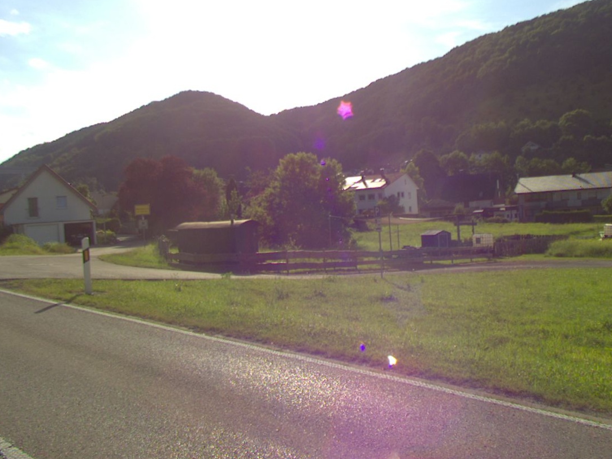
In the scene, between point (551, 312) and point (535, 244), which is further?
point (535, 244)

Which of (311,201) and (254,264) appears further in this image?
(311,201)

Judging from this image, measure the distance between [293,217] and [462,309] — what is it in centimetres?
3879

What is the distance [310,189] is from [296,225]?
3.43m

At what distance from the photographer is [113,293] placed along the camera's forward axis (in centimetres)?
1154

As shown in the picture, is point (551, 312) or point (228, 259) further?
point (228, 259)

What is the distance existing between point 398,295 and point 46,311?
7.92m

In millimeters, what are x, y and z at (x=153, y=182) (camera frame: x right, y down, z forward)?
(-17471, -5318, 65477)

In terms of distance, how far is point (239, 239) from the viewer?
24.7 metres

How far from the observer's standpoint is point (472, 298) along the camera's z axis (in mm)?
13760

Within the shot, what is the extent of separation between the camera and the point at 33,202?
201 feet

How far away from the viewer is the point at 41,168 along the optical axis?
2386 inches

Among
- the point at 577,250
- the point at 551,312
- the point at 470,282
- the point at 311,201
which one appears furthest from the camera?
the point at 311,201

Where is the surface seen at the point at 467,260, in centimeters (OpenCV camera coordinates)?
(1016, 190, 3501)

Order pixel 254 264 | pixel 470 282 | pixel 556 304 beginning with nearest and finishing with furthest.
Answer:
pixel 556 304 → pixel 470 282 → pixel 254 264

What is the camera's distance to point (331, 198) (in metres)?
51.8

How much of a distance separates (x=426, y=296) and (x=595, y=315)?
4.56m

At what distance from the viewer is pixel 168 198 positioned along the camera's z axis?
6427 centimetres

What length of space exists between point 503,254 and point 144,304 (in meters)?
34.1

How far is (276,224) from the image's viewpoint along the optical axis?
5142cm

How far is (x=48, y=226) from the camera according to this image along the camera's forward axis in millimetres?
52310

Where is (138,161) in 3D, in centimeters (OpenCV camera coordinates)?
(-2023, -801, 6915)

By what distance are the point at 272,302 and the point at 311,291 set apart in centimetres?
169
